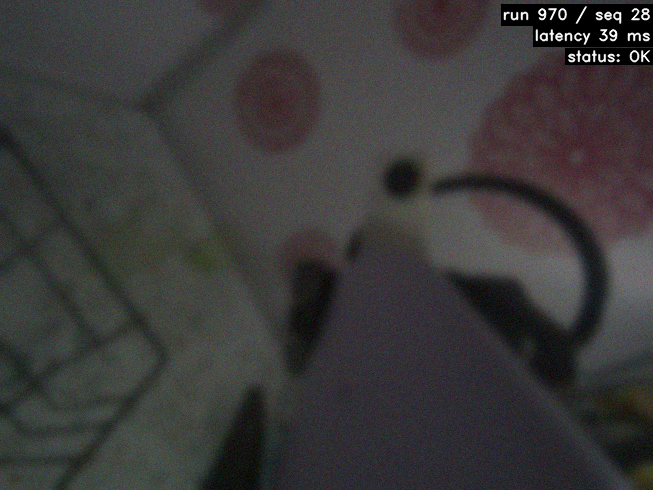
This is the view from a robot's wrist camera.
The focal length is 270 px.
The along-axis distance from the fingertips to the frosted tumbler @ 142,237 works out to 9.9 inches.
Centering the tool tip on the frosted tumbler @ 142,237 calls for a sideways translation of 6.9 inches to the left.
